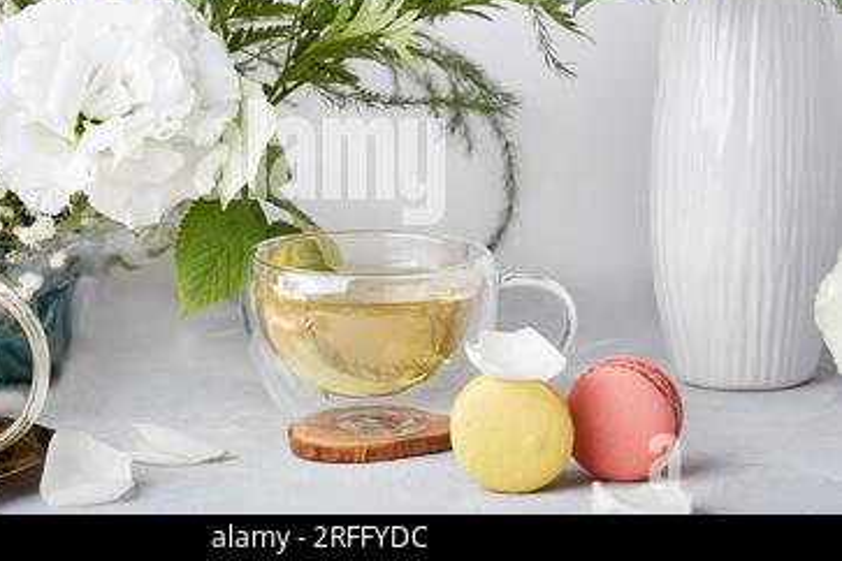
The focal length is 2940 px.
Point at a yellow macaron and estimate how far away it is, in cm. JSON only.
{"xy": [511, 434], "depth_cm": 105.5}
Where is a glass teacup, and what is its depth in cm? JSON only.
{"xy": [372, 321], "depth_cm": 110.4}
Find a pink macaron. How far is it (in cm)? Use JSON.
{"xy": [625, 418], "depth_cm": 106.7}
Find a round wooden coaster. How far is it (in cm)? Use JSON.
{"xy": [367, 434], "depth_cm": 111.5}
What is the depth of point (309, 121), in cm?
138.5
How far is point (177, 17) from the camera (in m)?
1.084
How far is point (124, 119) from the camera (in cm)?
106.9
